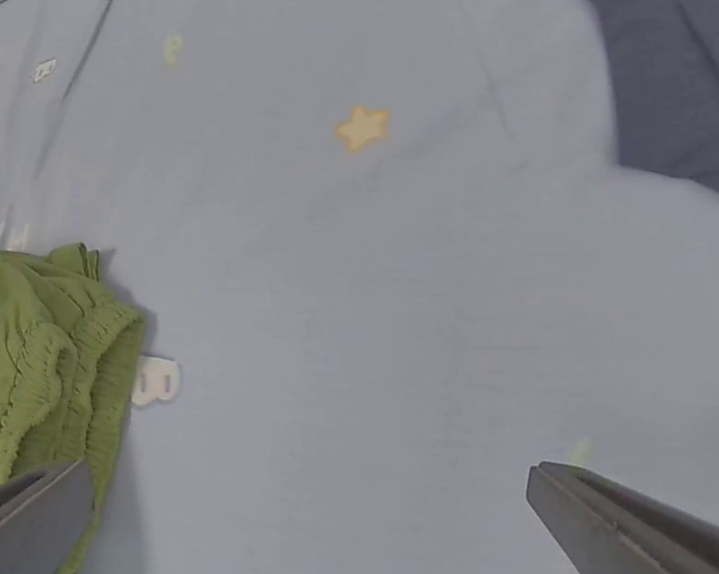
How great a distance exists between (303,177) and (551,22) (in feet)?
0.605

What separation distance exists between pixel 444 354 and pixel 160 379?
166mm

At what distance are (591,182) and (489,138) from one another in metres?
0.060

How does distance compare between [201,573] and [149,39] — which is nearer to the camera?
[201,573]

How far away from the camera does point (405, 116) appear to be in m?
0.276

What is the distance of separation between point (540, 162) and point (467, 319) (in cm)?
9.1

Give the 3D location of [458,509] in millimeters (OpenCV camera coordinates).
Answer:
(44, 97, 202)

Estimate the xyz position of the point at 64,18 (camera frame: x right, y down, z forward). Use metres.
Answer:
(-0.386, -0.352, 0.501)

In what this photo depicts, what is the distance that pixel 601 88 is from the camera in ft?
0.790

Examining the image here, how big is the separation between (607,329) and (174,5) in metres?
0.467

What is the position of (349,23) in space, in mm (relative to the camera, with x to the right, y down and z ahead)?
(-4, -190, 317)

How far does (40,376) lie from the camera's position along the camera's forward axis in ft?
0.806

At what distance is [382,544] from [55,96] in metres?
0.514

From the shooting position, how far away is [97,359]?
0.867ft

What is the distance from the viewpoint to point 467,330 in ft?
0.742

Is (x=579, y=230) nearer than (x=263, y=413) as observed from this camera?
Yes

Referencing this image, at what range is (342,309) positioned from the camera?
25.0 centimetres

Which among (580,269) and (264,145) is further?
(264,145)

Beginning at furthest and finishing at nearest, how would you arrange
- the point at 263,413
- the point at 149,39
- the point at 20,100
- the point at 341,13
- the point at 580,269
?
the point at 20,100 → the point at 149,39 → the point at 341,13 → the point at 263,413 → the point at 580,269

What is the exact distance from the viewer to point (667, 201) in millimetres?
212

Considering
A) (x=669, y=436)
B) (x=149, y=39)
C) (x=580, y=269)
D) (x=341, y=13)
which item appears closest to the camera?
(x=669, y=436)

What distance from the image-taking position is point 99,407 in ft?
0.866

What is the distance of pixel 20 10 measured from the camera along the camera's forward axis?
58.8cm
